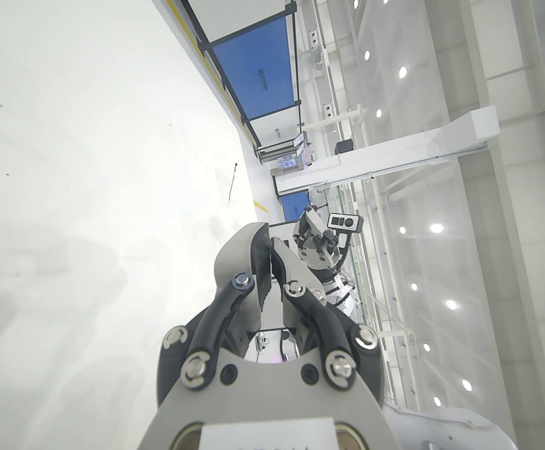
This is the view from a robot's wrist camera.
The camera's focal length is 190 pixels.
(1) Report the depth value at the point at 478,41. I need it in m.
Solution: 2.21 m
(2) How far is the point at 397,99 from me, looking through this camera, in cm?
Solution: 323 cm
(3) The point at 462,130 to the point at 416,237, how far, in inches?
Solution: 74 in
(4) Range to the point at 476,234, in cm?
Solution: 263 cm
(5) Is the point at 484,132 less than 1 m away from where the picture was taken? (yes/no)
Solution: no
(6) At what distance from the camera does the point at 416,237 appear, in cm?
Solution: 351 cm
